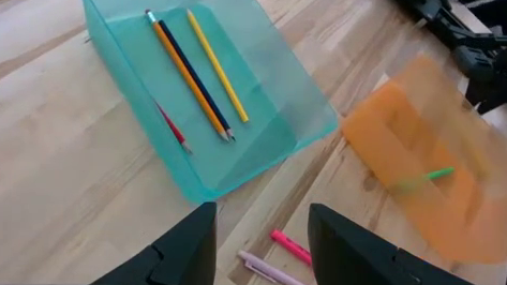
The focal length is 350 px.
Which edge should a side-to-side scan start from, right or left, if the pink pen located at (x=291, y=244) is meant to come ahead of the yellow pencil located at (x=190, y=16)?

Right

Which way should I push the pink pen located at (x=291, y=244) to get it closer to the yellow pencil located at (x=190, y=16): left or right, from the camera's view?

Left

